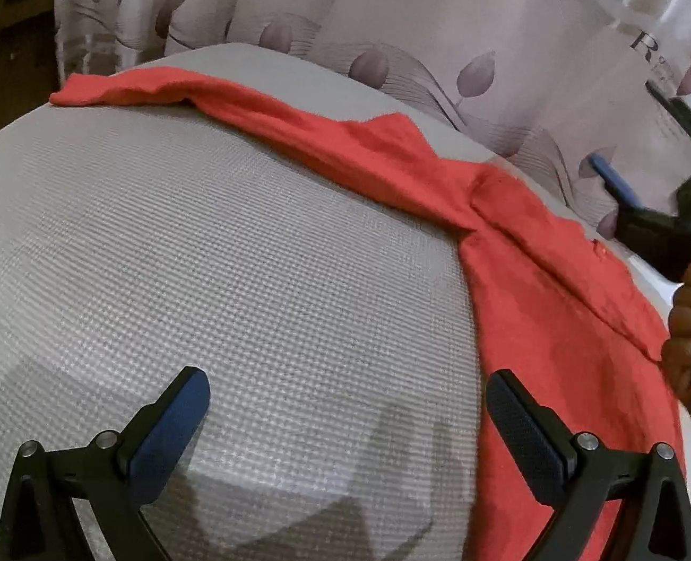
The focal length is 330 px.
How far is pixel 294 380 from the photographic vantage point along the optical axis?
4.87 inches

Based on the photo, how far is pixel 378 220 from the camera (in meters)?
0.21

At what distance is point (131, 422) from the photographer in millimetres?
68

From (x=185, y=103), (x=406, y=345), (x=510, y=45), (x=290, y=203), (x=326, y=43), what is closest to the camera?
(x=406, y=345)

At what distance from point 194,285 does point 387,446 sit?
106 mm

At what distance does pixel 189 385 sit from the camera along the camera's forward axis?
9.1cm

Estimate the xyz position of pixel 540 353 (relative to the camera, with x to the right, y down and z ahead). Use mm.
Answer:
(126, 48, 180)

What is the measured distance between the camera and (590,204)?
443 mm

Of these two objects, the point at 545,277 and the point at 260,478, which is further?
the point at 545,277

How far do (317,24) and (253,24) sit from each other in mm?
107

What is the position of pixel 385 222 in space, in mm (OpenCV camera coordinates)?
(26, -38, 212)

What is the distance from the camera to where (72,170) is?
0.452 ft

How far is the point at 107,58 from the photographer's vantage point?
0.39m

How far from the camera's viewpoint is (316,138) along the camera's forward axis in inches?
8.59

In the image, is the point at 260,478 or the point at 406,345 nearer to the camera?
the point at 260,478

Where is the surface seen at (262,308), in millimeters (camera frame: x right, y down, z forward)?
(-36, 12, 139)

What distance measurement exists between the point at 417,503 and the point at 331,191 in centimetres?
18.6

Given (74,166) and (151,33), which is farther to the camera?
(151,33)

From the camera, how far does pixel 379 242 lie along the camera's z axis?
0.20m

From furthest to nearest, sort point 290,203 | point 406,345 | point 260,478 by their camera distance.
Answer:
1. point 290,203
2. point 406,345
3. point 260,478

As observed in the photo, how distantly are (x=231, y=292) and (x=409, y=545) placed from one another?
13.0 centimetres

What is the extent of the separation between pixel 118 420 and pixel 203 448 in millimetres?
32

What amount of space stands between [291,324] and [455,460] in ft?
0.32
